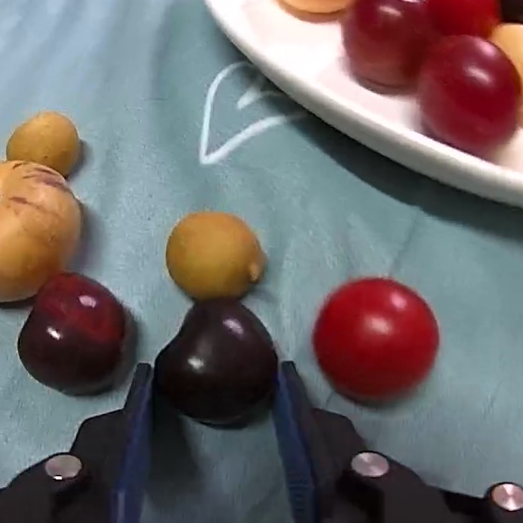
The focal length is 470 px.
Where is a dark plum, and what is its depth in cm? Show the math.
Position in the image: (216, 360)
Endpoints: (189, 417), (257, 318)
Size in pixels = √((257 − 189)² + (417 − 318)²) = 120 px
True size ≈ 3.0 cm
Depth = focal length × true size / size in pixels = 470 × 3.0 / 120 = 11.8 cm
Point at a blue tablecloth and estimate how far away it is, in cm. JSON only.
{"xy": [70, 12], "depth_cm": 21.8}
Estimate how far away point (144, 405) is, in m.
0.100
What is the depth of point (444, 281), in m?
0.129
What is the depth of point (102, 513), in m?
0.067
